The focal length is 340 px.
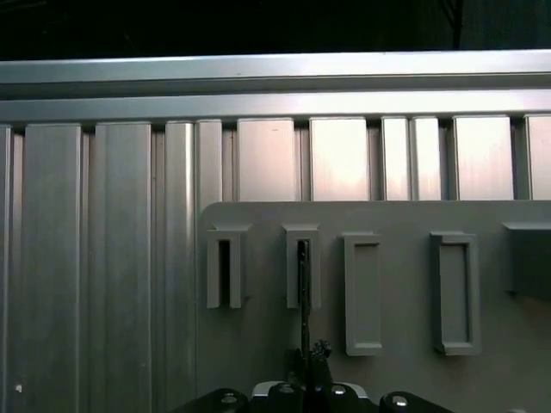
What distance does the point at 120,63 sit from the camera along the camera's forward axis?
0.607ft

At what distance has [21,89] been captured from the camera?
0.614 feet

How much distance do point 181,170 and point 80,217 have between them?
0.198 ft

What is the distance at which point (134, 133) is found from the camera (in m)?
0.185

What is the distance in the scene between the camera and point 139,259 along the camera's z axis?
0.183m

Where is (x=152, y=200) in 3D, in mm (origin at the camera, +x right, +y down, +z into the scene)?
(-66, -6, 185)

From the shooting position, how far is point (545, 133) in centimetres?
18.5

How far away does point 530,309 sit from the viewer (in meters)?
0.177

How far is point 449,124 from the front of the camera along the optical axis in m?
0.189

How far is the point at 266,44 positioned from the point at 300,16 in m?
0.133

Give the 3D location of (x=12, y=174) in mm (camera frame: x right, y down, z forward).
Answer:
(-145, -20, 187)

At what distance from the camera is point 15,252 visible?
0.183m

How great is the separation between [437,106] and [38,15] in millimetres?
1253

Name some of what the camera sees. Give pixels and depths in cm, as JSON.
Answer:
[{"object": "fixture plate", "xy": [258, 345], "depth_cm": 17.7}]

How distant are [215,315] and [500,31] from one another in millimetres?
1240
